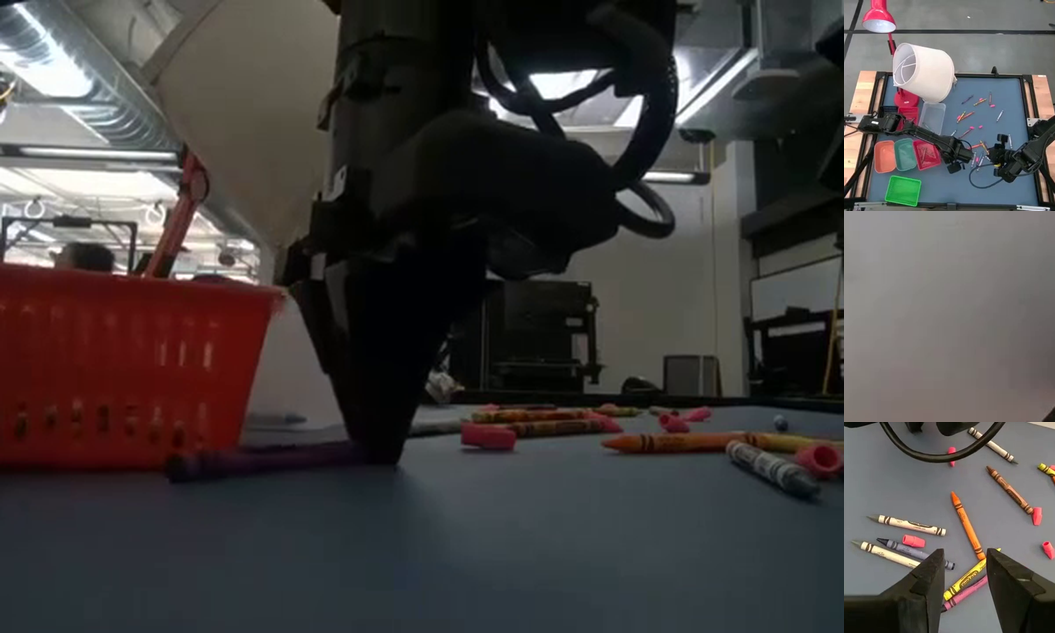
Find the real distance, not the image one, between the spot at [1042, 277] and the spot at [1000, 256]. -> About 0.4 inches apart.
Estimate how far the spot at [1051, 413] lies from the spot at [952, 324] in the physical scene. -> I'd say 1.2 inches.
Compute the norm of the vector from the spot at [898, 324] to the spot at [1029, 340]. -> Looks like 1.1 inches.
